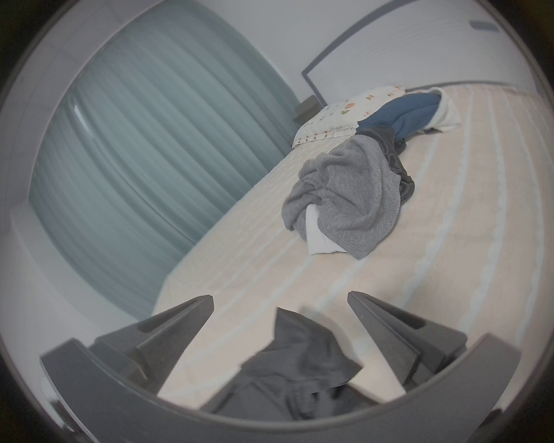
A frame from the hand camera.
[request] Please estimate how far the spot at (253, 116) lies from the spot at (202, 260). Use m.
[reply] Approximately 1.247 m.
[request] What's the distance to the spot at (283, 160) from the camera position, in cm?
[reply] Approximately 100.1 cm.
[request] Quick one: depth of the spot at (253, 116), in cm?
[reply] Approximately 117.0 cm.
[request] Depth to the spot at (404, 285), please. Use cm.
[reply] Approximately 13.0 cm.
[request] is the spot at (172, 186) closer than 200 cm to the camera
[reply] Yep.
